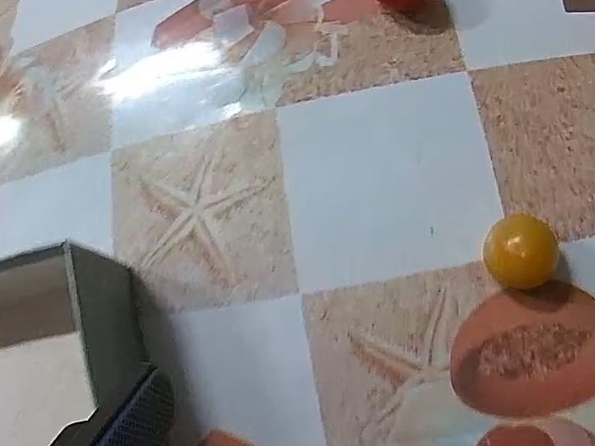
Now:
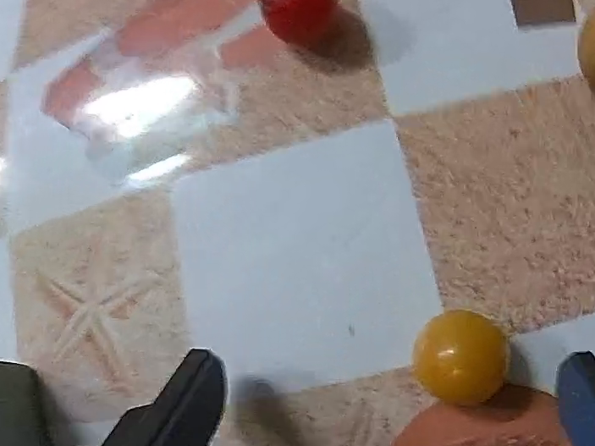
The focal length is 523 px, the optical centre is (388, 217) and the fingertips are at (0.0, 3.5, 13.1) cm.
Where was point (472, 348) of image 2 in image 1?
[533, 240]
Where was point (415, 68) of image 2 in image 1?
[486, 34]
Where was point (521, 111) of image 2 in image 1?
[566, 73]
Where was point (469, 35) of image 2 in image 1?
[527, 13]
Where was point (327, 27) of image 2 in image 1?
out of view
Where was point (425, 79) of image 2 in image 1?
[493, 44]
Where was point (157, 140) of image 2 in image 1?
[264, 73]
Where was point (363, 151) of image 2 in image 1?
[443, 94]
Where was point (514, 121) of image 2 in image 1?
[560, 81]
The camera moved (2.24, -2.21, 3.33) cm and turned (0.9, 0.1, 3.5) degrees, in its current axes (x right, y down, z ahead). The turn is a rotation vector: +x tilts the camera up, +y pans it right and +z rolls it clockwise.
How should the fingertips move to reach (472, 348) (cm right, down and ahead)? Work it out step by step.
Match in image 1: (533, 240)
Lens distortion: small
Corrected for the turn = (533, 240) rotated by (-0.9, -0.1, -3.5) degrees = (534, 239)
Parallax in y = 239 - 348 = -109 px
Pixels from centre = 239 - 217 = 22 px
Depth = (focal length · move down - pixels from centre · move ahead) / parallax = (523 · (-2.21) - 22 · 3.33) / (-109) = (-1155.83 - 73.26) / (-109) = -1229.09 / (-109) = 11.3 cm
Right of the camera = (x - centre x) · depth / focal length = (472 - 388) · 11.3 / 523 = 1.8 cm
Down from the camera = (y - centre y) · depth / focal length = (348 - 217) · 11.3 / 523 = 2.8 cm
From the fingertips = (right, down, depth) - fingertips = (1.8, 2.8, 11.3) - (0.0, 3.5, 13.1) = (1.8, -0.7, -1.8) cm
Would the fingertips close on that exact spot? maybe
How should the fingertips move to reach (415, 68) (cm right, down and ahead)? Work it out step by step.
Match in image 1: (486, 34)
Lens distortion: too large to triangulate
Depth by eye ≈ 14.2 cm
Right of the camera ≈ 0.8 cm
Down from the camera ≈ -4.2 cm
From the fingertips = (right, down, depth) - fingertips = (0.8, -4.2, 14.2) - (0.0, 3.5, 13.1) = (0.8, -7.7, 1.1) cm
Would the fingertips close on that exact spot? no
